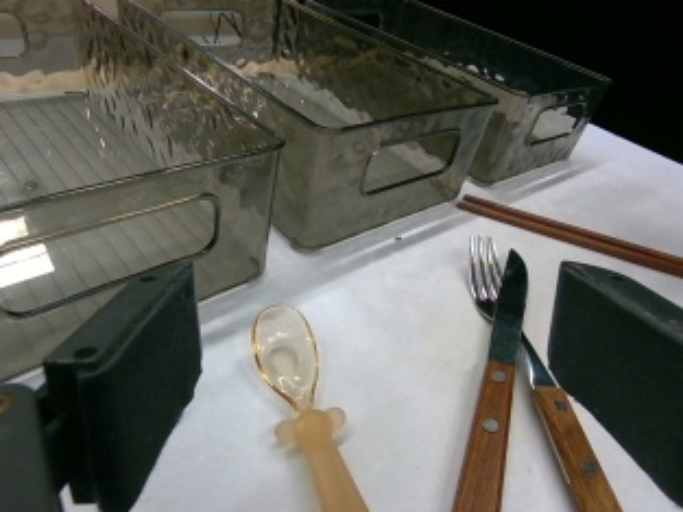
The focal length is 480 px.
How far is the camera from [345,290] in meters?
0.253

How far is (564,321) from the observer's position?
8.6 centimetres

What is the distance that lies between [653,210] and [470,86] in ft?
0.701

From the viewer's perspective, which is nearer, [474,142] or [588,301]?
[588,301]

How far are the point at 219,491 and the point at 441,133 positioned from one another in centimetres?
22.5

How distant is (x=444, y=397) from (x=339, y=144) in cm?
12.8

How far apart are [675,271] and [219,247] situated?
308mm

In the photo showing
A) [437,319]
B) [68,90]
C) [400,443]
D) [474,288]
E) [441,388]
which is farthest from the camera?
[68,90]

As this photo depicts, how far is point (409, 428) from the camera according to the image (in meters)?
0.194

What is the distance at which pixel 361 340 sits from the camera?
0.227 metres

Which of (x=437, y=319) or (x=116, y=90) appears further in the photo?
(x=116, y=90)

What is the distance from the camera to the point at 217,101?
236mm

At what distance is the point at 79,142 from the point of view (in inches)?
12.46

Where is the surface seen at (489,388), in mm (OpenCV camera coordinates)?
(64, 57, 204)

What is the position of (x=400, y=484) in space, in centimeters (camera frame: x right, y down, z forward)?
(2.2, 8.5, 17.5)

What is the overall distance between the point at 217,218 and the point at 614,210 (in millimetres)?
341

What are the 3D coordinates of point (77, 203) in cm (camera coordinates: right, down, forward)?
(-8.5, -1.7, 15.2)

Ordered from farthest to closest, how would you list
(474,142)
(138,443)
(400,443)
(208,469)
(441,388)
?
(474,142)
(441,388)
(400,443)
(208,469)
(138,443)

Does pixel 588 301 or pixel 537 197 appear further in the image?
pixel 537 197

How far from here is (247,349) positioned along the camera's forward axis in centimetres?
21.1

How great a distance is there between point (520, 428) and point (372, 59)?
300 mm

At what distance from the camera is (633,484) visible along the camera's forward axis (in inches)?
7.56

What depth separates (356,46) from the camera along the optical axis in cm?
39.3
